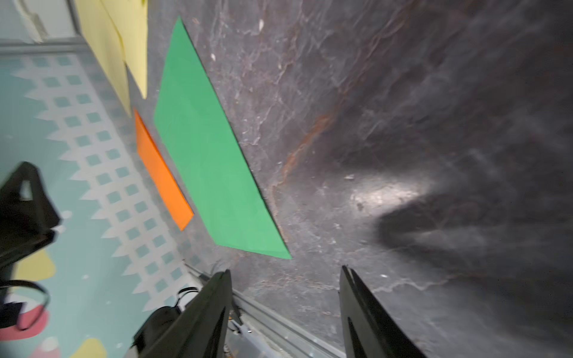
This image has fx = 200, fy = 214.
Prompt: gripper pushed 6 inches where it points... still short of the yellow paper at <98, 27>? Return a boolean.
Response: true

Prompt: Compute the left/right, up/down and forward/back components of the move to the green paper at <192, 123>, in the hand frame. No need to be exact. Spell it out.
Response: four inches to the left, two inches up, six inches forward

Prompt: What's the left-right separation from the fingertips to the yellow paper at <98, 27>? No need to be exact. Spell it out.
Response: eleven inches to the left

